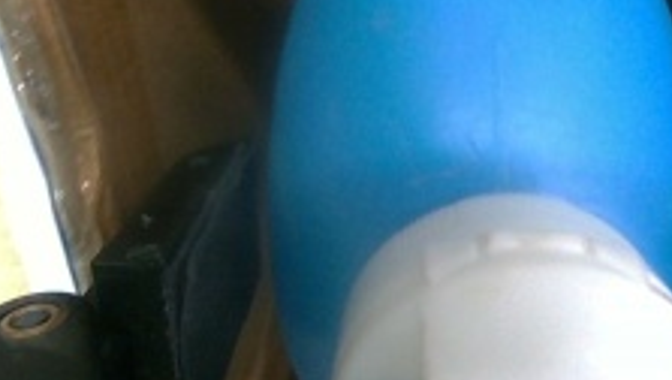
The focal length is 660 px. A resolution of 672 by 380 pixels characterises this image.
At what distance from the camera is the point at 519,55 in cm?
7.3

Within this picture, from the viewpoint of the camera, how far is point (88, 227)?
0.234 ft

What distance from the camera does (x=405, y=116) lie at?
0.244ft

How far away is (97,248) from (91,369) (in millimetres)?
14

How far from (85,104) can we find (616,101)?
6.5 centimetres

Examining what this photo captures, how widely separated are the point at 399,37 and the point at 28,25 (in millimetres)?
42

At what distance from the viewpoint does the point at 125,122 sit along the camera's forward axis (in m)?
0.08

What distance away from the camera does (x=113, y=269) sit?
0.234 feet

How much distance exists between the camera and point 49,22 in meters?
0.08

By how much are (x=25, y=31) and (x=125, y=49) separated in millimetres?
20

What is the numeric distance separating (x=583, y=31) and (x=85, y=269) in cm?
6.3

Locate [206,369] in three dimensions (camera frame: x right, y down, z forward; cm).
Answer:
(-1.5, 2.1, 8.0)

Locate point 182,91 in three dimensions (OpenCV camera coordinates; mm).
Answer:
(-22, -14, 94)

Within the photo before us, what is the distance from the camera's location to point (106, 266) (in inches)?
2.82

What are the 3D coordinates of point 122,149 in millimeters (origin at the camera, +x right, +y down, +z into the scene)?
(-24, -5, 76)

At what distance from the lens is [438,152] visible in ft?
0.24

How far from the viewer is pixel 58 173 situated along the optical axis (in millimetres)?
83
